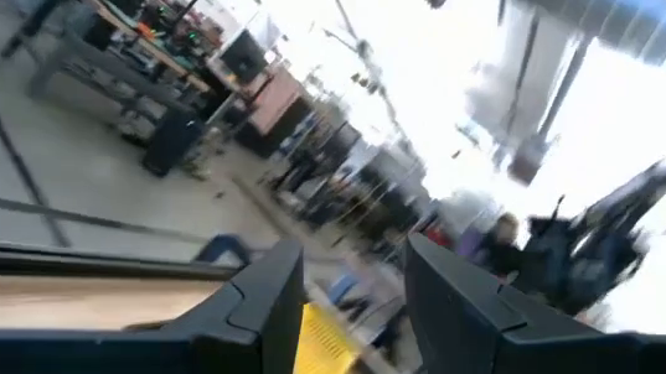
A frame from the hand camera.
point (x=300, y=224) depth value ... 561 cm
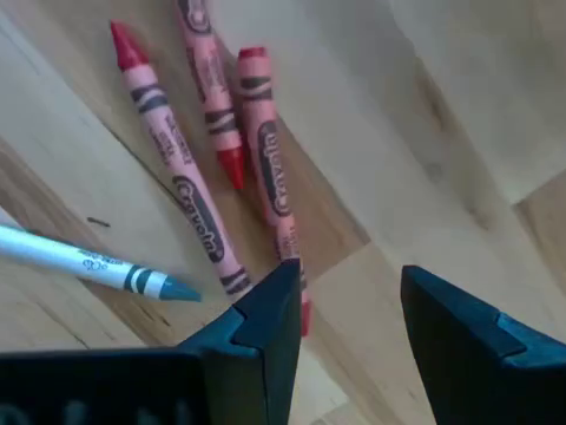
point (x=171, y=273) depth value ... 13 cm
